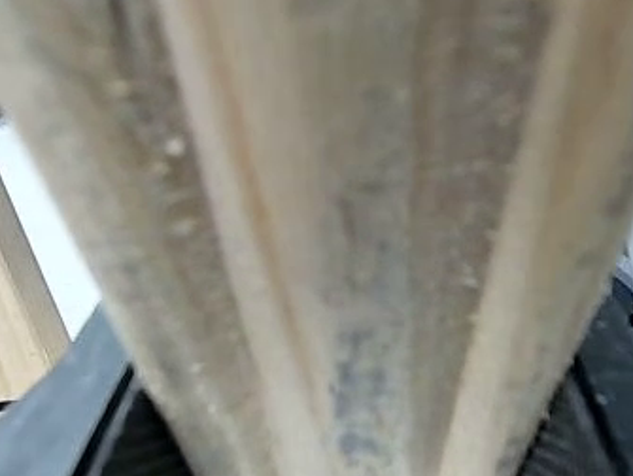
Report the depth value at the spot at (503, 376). 5.7 cm.
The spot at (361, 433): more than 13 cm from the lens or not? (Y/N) N.
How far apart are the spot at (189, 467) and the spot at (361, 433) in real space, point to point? 2.3 cm.
